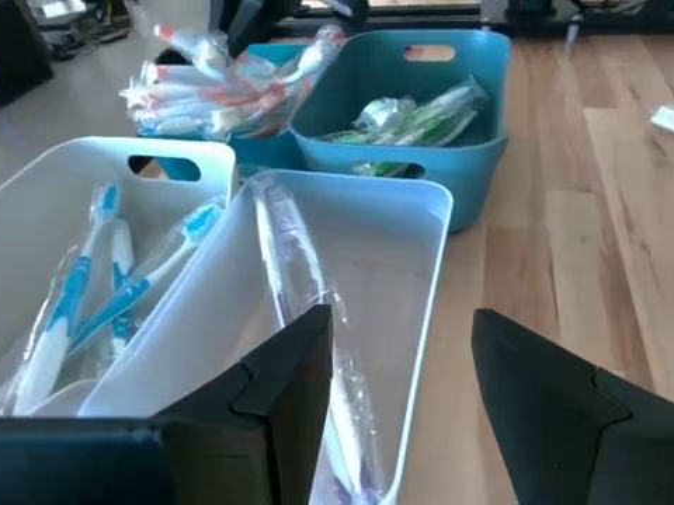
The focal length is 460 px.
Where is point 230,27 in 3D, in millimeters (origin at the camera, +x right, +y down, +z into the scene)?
(-83, -178, 364)

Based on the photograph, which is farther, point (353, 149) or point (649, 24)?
point (649, 24)

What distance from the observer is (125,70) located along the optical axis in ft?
10.142

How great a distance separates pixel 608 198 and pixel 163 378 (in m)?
0.322

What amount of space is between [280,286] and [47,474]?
20.4 centimetres

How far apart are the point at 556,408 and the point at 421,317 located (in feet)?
0.670

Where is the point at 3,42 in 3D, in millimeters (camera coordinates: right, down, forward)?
(-1986, -1254, 2823)

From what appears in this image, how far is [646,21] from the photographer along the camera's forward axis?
53.9 cm

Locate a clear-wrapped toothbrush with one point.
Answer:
(294,274)

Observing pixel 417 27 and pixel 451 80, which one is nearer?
pixel 451 80

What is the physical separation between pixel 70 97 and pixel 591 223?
3259 millimetres

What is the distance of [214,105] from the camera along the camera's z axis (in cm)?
35.0

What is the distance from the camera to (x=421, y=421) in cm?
22.3

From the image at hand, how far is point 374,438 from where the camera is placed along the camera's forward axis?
20.6cm

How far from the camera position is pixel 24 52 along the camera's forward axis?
9.690 feet

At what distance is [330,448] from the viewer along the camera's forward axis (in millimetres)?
198

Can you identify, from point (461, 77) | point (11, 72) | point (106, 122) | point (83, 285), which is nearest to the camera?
point (83, 285)

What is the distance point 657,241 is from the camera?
11.41 inches
